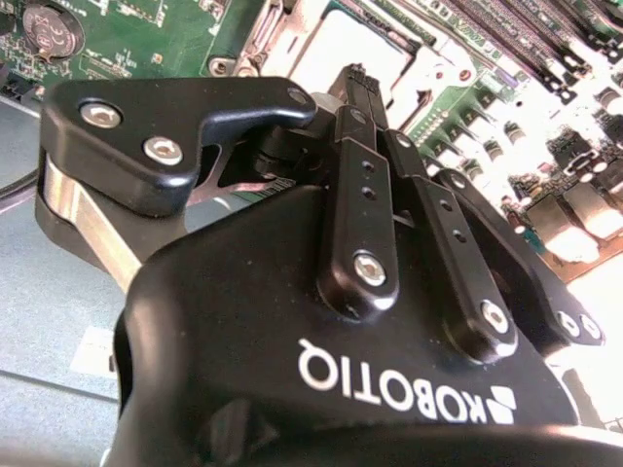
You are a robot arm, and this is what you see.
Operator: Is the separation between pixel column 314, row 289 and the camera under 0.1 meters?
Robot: yes
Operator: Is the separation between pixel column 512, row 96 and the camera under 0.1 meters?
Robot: no
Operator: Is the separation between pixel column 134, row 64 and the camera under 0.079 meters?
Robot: no
